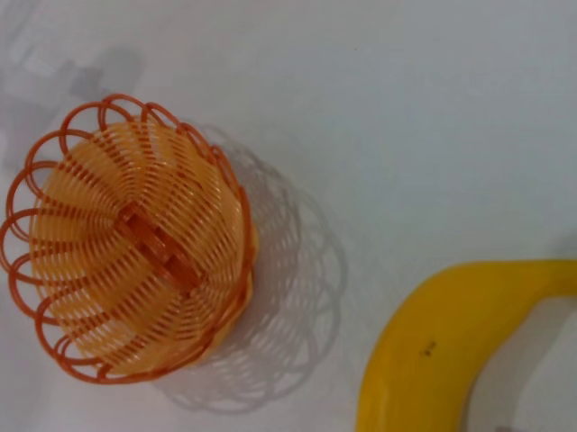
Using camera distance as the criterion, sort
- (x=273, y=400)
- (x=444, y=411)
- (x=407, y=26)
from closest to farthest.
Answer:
(x=444, y=411) < (x=273, y=400) < (x=407, y=26)

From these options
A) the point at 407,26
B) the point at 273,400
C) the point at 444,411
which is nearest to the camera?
the point at 444,411

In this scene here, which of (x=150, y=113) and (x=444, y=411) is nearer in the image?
(x=444, y=411)

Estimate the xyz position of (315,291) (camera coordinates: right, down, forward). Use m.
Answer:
(0.010, 0.035, 0.257)

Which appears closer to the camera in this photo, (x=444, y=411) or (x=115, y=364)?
(x=444, y=411)

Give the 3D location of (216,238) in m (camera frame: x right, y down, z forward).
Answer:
(-0.040, 0.011, 0.285)

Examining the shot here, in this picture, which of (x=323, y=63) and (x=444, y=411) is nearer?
(x=444, y=411)

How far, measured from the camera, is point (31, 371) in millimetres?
313

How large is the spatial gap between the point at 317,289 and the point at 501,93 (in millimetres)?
127

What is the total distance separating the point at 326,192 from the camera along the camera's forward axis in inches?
10.94

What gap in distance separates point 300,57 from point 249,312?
15.6 centimetres

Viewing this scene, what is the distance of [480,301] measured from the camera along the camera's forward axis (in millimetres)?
205

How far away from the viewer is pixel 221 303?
0.260 metres

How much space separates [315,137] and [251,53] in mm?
87

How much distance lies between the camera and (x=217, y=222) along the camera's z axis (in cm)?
28.6

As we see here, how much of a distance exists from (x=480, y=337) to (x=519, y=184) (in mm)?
73

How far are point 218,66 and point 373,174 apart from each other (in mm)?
143

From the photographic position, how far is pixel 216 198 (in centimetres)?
28.3

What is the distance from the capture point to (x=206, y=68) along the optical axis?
0.357m

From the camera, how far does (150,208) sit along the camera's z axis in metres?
0.316

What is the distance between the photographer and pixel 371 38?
0.308 meters

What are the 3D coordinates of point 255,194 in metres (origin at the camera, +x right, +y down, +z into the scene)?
(-0.021, -0.012, 0.297)

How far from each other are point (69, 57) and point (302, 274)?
0.291 metres
